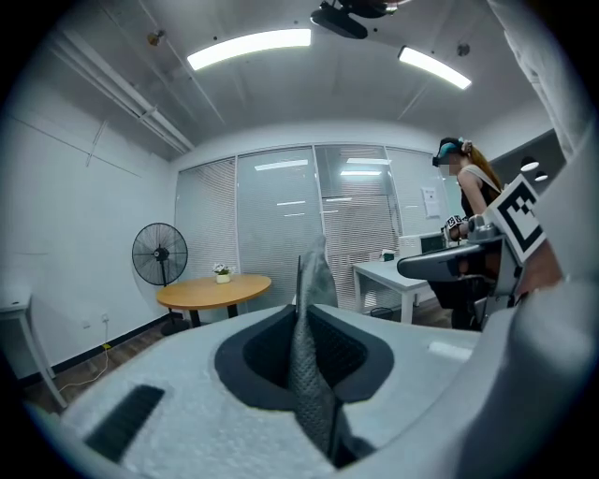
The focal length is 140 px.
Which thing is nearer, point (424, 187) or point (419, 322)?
point (419, 322)

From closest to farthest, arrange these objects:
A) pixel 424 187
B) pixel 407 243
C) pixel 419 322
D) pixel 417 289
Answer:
pixel 417 289 < pixel 407 243 < pixel 419 322 < pixel 424 187

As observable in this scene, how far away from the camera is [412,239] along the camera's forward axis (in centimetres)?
97.3

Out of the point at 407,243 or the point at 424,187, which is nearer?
the point at 407,243

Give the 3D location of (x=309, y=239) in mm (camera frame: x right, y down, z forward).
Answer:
(114, 42, 1746)

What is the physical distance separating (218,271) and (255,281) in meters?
0.355

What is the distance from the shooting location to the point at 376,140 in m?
1.874

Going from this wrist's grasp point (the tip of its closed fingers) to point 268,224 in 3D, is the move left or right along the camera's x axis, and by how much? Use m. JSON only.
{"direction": "left", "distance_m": 0.413}

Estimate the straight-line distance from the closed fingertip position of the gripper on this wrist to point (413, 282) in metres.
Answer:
0.950

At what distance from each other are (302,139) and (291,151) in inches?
10.54

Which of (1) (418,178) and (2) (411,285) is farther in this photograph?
(1) (418,178)

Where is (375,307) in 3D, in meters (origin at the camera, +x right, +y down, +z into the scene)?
(1.018, 0.957, 1.659)

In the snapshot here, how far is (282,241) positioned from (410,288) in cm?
139.5

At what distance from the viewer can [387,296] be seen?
1.671 m

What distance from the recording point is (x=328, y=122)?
74.13 inches

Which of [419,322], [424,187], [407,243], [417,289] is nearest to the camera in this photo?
[417,289]

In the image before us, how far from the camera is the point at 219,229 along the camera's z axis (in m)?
1.747

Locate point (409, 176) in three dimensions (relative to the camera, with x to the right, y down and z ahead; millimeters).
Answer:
(1750, -967, 1835)

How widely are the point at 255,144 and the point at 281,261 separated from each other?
1.741 metres

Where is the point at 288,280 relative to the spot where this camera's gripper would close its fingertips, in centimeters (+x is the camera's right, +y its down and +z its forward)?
(-15.0, 49.2, 160.3)

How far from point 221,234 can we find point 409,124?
3.885 metres

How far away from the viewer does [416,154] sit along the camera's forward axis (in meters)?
1.875

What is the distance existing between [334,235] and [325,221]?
213 mm

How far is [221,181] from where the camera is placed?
179.9cm

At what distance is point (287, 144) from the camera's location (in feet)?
6.004

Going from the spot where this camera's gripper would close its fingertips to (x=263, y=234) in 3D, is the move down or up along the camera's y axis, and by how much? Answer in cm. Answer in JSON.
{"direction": "up", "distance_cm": 8.1}

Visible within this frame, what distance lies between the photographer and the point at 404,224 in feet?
5.804
